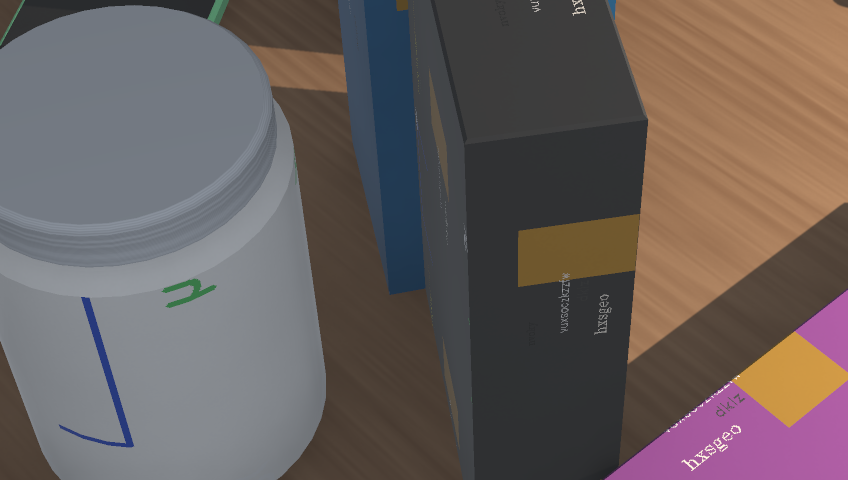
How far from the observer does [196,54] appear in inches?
16.61

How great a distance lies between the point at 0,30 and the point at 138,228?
10.30 inches

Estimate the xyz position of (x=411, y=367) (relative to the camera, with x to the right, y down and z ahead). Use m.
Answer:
(-0.004, 0.039, 0.511)

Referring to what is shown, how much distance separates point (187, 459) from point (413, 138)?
4.34 inches

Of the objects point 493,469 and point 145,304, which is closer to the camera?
point 145,304

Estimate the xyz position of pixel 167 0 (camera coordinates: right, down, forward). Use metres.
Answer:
(-0.094, -0.088, 0.615)

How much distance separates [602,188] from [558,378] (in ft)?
0.22

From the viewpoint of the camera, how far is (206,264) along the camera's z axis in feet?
1.32

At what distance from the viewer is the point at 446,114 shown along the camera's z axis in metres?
0.38

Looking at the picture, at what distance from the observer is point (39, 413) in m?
0.45

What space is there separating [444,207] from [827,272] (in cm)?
16.8

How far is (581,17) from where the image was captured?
368 millimetres

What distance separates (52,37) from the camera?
0.43 metres

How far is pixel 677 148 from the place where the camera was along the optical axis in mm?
567

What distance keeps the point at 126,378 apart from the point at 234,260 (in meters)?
0.04

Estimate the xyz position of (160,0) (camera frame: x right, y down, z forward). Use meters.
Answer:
(-0.097, -0.088, 0.615)

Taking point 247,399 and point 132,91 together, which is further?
point 247,399

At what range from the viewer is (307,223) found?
0.55m

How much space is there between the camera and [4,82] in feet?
1.37

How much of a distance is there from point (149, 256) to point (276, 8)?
24.5cm

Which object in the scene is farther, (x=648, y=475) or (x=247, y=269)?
(x=648, y=475)
